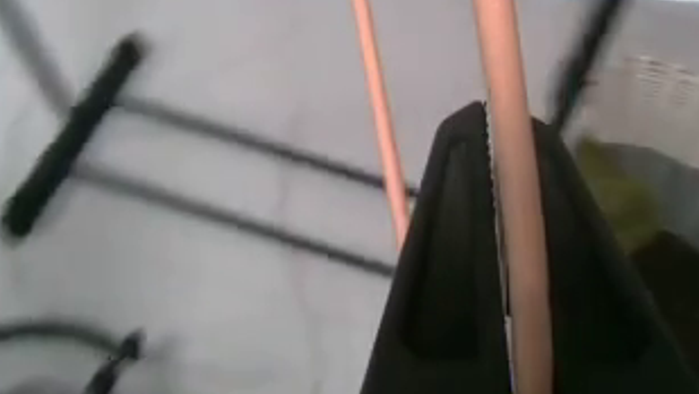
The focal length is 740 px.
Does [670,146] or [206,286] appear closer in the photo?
[670,146]

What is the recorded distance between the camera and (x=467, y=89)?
132.7 cm

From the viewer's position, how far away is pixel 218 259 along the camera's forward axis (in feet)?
3.859

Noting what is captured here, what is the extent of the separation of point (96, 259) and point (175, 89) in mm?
332

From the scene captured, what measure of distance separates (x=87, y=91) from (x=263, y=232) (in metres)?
0.387

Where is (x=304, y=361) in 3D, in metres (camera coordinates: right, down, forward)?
(-0.064, 0.242, 1.108)

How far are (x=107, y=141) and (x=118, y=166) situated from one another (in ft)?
0.177

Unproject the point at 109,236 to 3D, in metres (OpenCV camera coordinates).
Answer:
(-0.372, 0.060, 1.192)

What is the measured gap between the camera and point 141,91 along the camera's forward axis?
131.6cm

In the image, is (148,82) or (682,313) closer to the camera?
(682,313)

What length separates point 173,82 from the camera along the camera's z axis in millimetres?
1328

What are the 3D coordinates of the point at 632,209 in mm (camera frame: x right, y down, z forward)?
(263, 12, 656)

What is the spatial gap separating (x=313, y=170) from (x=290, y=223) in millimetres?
100

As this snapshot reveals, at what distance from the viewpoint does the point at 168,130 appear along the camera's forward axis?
1275 millimetres

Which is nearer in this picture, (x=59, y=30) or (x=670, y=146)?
(x=670, y=146)

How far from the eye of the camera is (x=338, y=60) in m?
1.356

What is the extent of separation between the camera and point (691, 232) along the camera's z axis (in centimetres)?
99.1

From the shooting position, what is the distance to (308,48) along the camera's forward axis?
1365 mm

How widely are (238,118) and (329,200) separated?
8.90 inches

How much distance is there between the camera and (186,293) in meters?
1.153

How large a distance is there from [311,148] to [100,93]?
362mm
